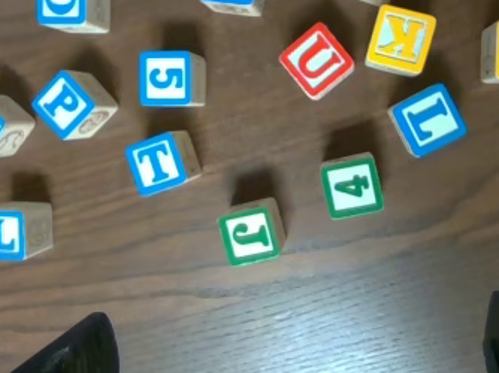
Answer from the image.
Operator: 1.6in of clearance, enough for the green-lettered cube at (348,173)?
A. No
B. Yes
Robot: B
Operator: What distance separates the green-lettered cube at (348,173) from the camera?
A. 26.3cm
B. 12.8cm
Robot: A
